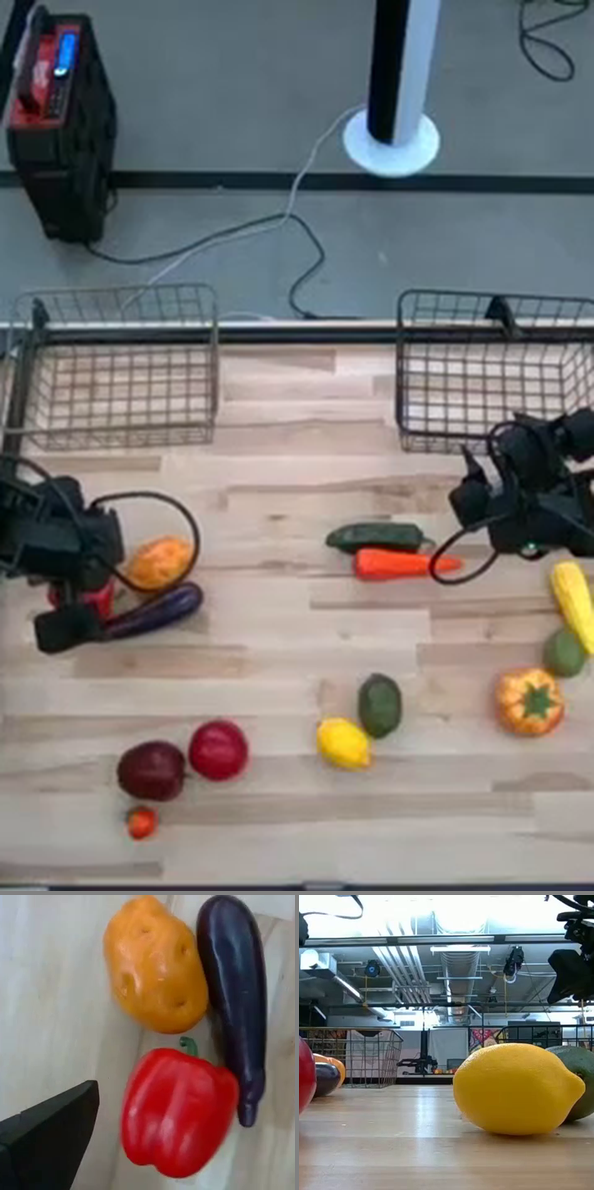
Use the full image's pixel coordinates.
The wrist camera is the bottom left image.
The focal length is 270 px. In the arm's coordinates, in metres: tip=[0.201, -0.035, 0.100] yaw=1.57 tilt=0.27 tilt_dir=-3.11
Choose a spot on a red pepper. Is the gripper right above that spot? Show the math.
Red pepper: at (177, 1111)
Spot straight below the gripper: (194, 1073)
Gap right in the picture ≈ -0.010 m
Gap up in the picture ≈ -0.021 m
Picture right, in the arm's axes = (cos(yaw), sin(yaw)) = (cos(1.57), sin(1.57)) = (0.001, 1.000)
Picture up, in the arm's axes = (-sin(yaw), cos(yaw)) = (-1.000, 0.001)
Move = gap right * picture right + gap up * picture up = -0.010 * (0.001, 1.000) + (-0.021) * (-1.000, 0.001) = (0.021, -0.010) m
Target = tip + move = (0.201, -0.035) + (0.021, -0.010) = (0.222, -0.045) m
Distance to move = sqrt(0.021^2 + (-0.010)^2) = 0.023 m
Lined up (within 0.02 m)? 0.023 >= 0.02, so no
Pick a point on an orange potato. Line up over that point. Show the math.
Orange potato: at (154, 966)
Spot straight below the gripper: (194, 1073)
Gap right in the picture ≈ -0.023 m
Gap up in the picture ≈ 0.062 m
Picture right, in the arm's axes = (cos(yaw), sin(yaw)) = (cos(1.57), sin(1.57)) = (0.001, 1.000)
Picture up, in the arm's axes = (-sin(yaw), cos(yaw)) = (-1.000, 0.001)
Move = gap right * picture right + gap up * picture up = -0.023 * (0.001, 1.000) + 0.062 * (-1.000, 0.001) = (-0.062, -0.023) m
Target = tip + move = (0.201, -0.035) + (-0.062, -0.023) = (0.139, -0.058) m
Distance to move = sqrt((-0.062)^2 + (-0.023)^2) = 0.066 m
Lined up to begin with (within 0.02 m)? 0.066 >= 0.02, so no
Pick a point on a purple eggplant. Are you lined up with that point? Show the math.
Purple eggplant: at (234, 994)
Spot straight below the gripper: (194, 1073)
Gap right in the picture ≈ 0.029 m
Gap up in the picture ≈ 0.047 m
Picture right, in the arm's axes = (cos(yaw), sin(yaw)) = (cos(1.57), sin(1.57)) = (0.001, 1.000)
Picture up, in the arm's axes = (-sin(yaw), cos(yaw)) = (-1.000, 0.001)
Move = gap right * picture right + gap up * picture up = 0.029 * (0.001, 1.000) + 0.047 * (-1.000, 0.001) = (-0.047, 0.029) m
Target = tip + move = (0.201, -0.035) + (-0.047, 0.029) = (0.154, -0.006) m
Distance to move = sqrt((-0.047)^2 + 0.029^2) = 0.055 m
Lined up (within 0.02 m)? 0.055 >= 0.02, so no
